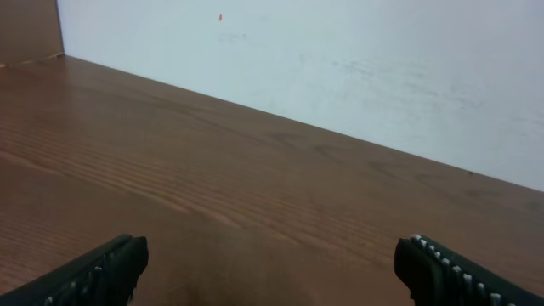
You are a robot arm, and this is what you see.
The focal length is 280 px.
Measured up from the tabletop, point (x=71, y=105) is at 0 mm.
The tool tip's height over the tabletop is 166 mm.
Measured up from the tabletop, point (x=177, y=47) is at 84 mm.
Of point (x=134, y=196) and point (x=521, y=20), point (x=134, y=196) is lower.
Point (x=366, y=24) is 219 mm above the tabletop.
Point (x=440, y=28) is 246 mm above the tabletop.
